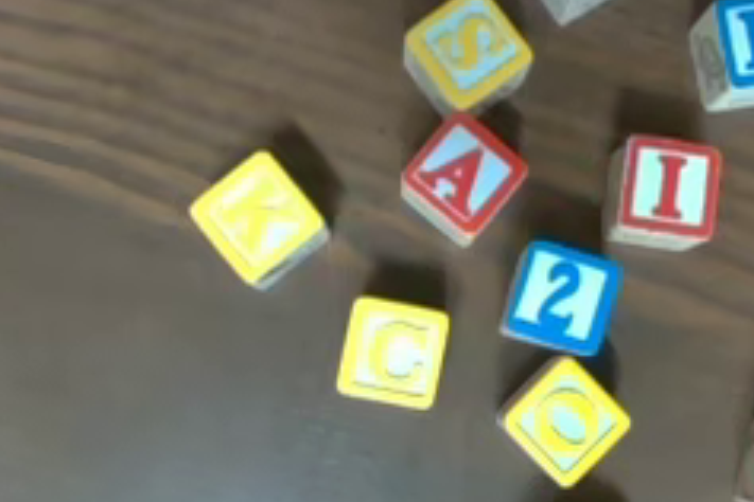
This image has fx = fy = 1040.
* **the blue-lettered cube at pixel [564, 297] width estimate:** 3.1 centimeters
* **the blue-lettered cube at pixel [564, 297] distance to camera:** 31.8 centimeters
